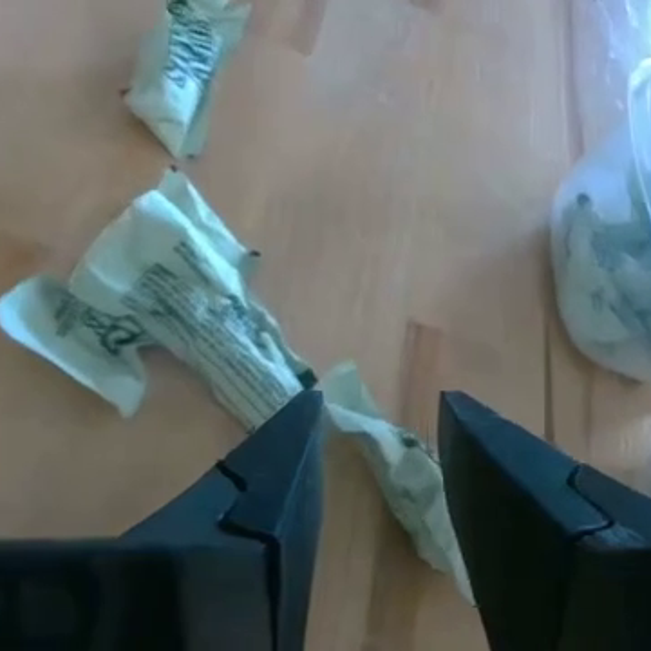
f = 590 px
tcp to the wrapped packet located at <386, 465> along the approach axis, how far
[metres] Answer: 0.013 m
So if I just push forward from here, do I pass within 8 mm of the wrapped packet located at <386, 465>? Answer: nope
